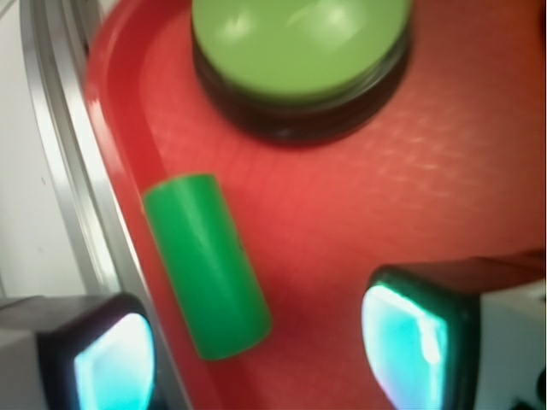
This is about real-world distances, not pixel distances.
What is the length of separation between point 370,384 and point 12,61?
0.819 ft

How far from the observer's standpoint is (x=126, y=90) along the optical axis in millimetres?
122

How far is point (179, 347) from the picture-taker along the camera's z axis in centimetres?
10.4

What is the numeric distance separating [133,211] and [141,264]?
0.021m

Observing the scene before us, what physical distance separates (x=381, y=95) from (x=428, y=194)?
1.68 inches

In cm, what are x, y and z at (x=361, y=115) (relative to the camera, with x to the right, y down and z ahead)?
(3.8, -3.5, 10.6)

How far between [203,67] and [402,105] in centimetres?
8.0

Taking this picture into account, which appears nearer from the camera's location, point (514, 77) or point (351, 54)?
point (351, 54)

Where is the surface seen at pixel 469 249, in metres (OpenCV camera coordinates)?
(0.082, 0.016, 0.105)

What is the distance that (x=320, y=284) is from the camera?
4.40 inches

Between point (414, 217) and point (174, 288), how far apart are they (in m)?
0.094

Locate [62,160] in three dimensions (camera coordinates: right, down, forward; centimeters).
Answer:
(-8.5, -2.1, 11.8)

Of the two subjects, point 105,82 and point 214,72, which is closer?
point 214,72

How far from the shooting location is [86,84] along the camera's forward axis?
4.59 inches

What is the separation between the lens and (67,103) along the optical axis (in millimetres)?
121

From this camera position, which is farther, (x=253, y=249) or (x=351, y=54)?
(x=253, y=249)

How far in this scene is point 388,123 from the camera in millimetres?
113

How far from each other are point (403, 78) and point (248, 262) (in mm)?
97

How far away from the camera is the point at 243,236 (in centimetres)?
11.7

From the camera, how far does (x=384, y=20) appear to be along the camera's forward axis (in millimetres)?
84

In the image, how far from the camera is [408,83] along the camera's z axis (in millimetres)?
112
